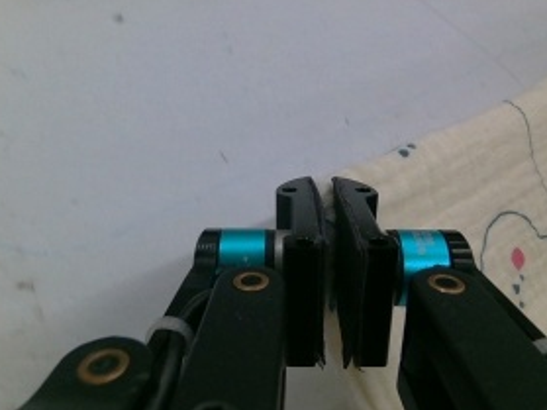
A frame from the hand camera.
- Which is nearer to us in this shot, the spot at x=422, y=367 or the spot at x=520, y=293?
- The spot at x=422, y=367.
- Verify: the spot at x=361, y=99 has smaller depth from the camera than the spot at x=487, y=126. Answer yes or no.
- No.
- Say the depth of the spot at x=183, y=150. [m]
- About 0.177 metres.
